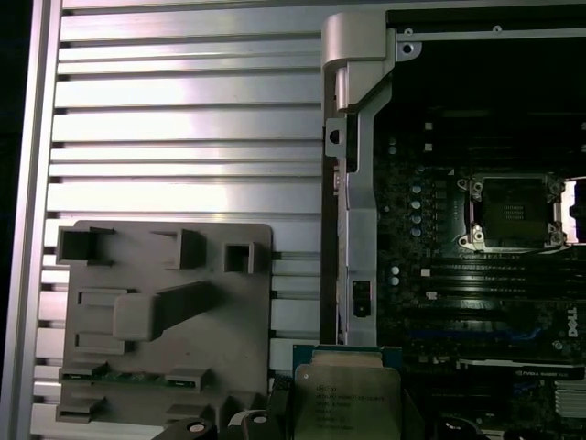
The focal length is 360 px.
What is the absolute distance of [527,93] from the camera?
29.0 centimetres

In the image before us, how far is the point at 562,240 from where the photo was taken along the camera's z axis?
1.071 feet

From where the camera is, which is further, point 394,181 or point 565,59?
point 394,181

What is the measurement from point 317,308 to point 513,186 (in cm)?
22.0

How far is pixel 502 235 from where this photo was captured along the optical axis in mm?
334

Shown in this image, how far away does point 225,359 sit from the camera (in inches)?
14.36

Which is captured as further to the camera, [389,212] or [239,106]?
[239,106]

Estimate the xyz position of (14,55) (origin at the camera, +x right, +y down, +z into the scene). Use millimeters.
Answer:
(-1049, -635, 1347)

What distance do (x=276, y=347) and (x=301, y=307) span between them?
4.8cm

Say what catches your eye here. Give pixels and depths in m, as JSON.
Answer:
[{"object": "cpu", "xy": [347, 394], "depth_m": 0.123}, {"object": "green memory stick", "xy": [128, 377], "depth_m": 0.359}, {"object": "grey plastic tray", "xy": [182, 302], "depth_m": 0.300}, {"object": "case wall", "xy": [352, 138], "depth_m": 0.223}]

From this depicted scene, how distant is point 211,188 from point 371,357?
294 mm

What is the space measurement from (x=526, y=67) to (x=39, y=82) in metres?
0.487

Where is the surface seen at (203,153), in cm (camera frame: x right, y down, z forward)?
(-9.7, -7.6, 39.0)

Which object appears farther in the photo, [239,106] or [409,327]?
[239,106]

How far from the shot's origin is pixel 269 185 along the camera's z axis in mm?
381

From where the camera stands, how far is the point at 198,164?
390 mm

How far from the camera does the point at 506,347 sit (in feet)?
0.940

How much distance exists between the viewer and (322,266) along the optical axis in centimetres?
35.4
